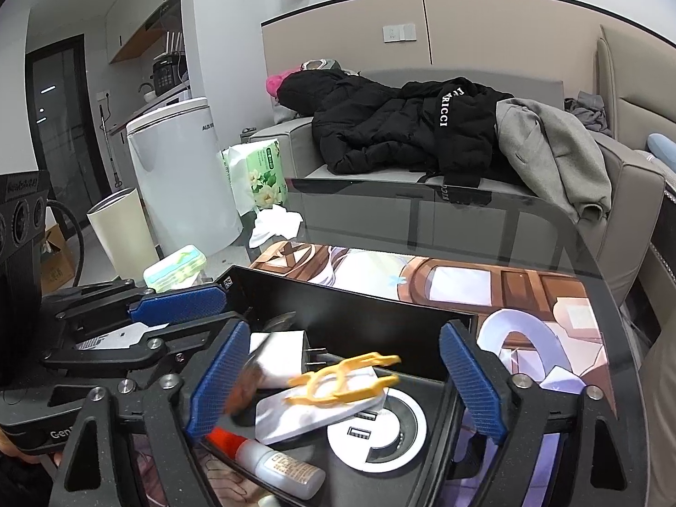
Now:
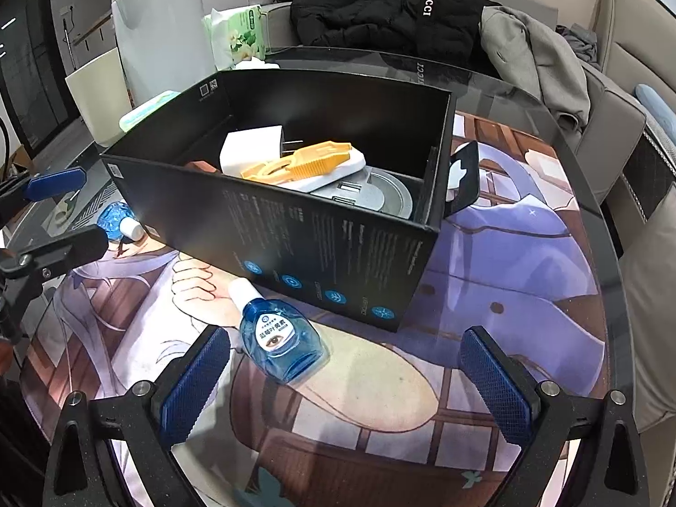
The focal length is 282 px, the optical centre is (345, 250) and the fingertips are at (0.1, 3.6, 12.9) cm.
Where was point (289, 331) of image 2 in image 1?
out of view
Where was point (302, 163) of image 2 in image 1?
[325, 399]
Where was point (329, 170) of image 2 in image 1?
[347, 406]
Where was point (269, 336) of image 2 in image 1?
out of view
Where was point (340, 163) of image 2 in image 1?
[359, 400]
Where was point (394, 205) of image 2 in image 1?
[409, 427]
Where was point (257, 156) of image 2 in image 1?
[281, 371]
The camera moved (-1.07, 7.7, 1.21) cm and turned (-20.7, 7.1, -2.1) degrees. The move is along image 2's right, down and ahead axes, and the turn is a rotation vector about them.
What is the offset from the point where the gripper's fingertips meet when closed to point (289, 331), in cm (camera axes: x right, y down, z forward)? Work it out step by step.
Same point in image 1: out of view, so can't triangulate
Depth by eye: about 11.1 cm
Right of the camera = (x - centre x) * depth / focal length = (289 - 345) * 11.1 / 282 = -2.2 cm
Down from the camera = (y - centre y) * depth / focal length = (331 - 250) * 11.1 / 282 = 3.2 cm
From the fingertips = (right, down, depth) - fingertips = (-2.2, 3.2, 11.1) - (0.1, 3.6, 12.9) = (-2.3, -0.4, -1.8) cm
Would closing now pinch that exact spot? maybe
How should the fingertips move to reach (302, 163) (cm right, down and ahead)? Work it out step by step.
Same point in image 1: (325, 399)
Lens distortion: too large to triangulate
Depth by eye: about 15.5 cm
Right of the camera: about -2.5 cm
Down from the camera: about -5.0 cm
From the fingertips = (right, down, depth) - fingertips = (-2.5, -5.0, 15.5) - (0.1, 3.6, 12.9) = (-2.6, -8.6, 2.6) cm
Would closing now pinch that exact spot? no
